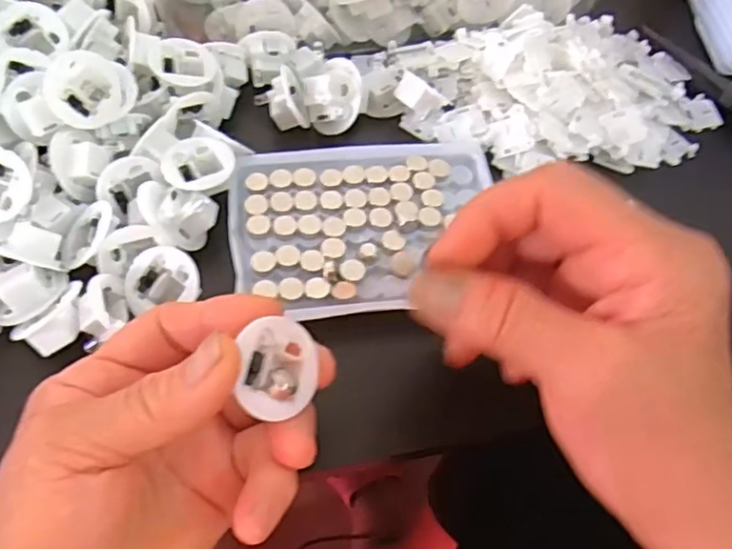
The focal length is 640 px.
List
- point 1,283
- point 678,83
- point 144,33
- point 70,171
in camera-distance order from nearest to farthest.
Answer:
point 1,283
point 70,171
point 144,33
point 678,83

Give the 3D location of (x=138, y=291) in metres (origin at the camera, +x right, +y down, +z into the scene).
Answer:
(-0.097, 0.007, 0.271)

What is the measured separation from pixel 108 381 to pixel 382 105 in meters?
0.209

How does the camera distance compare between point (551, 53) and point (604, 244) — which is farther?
point (551, 53)

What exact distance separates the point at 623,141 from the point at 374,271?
156 mm

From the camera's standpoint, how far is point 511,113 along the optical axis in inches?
13.30

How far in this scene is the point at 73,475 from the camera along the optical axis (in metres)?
0.182

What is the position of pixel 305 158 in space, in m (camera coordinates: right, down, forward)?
(-0.031, -0.059, 0.325)

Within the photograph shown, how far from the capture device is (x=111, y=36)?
1.037ft

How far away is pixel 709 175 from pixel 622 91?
7.8 cm

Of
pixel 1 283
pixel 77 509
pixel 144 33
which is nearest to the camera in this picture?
pixel 77 509

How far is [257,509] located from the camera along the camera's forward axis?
0.195m

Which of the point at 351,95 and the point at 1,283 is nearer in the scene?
the point at 1,283

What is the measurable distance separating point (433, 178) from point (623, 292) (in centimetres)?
14.7

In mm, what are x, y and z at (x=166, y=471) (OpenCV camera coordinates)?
(-69, 68, 220)

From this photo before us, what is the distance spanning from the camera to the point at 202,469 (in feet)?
0.725

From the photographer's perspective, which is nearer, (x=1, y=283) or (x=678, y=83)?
(x=1, y=283)

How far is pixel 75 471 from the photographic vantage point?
0.182 meters

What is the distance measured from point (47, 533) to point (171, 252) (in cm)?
12.5

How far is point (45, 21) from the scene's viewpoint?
0.304 m

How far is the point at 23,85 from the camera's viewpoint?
291 mm

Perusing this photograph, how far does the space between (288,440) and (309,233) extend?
0.382ft

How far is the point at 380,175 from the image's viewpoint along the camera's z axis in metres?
0.318
